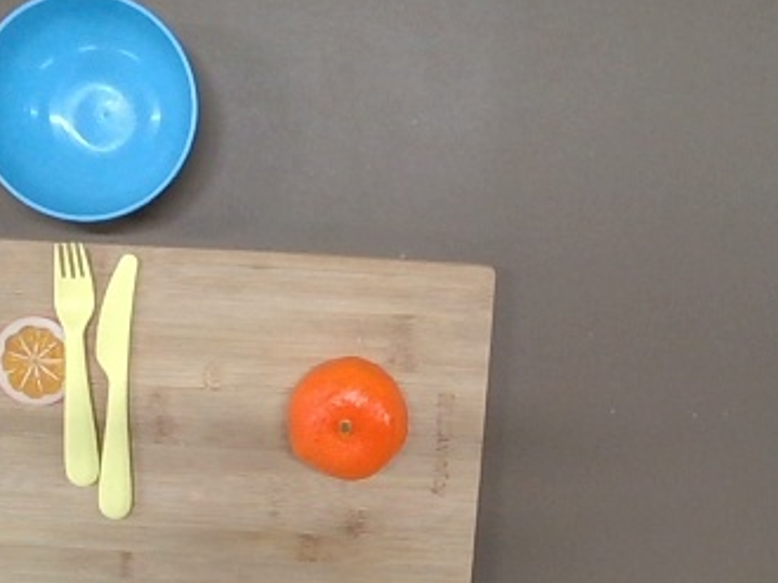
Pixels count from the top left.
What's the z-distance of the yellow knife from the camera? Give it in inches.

About 23.3 in

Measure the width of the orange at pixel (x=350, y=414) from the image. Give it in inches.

About 2.8 in

